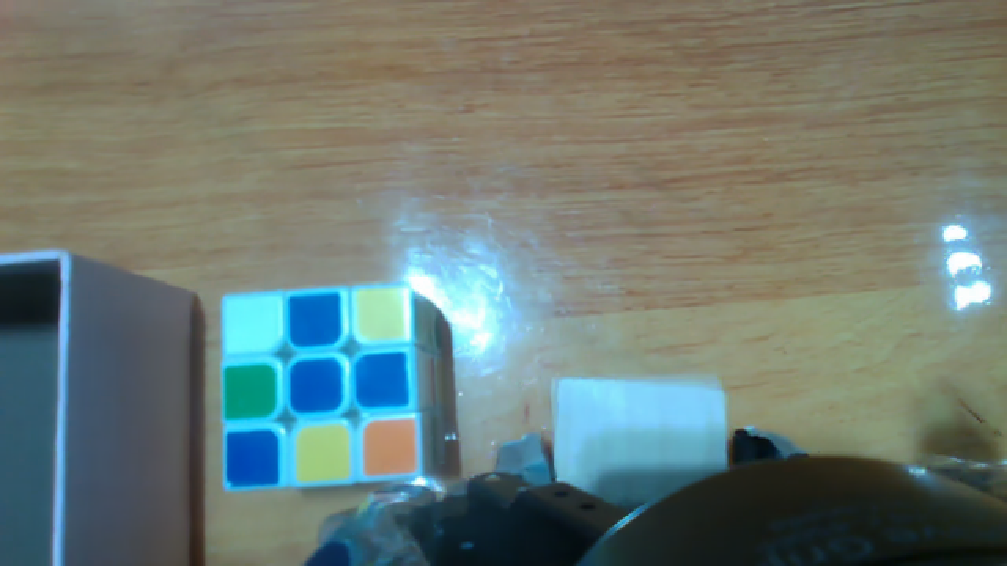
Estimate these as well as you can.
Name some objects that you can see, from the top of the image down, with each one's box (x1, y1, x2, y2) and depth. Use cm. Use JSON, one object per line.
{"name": "white open box", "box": [0, 252, 194, 566], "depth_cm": 20.2}
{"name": "rubik's cube", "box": [222, 285, 442, 491], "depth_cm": 20.0}
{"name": "white block", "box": [552, 379, 729, 506], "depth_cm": 19.4}

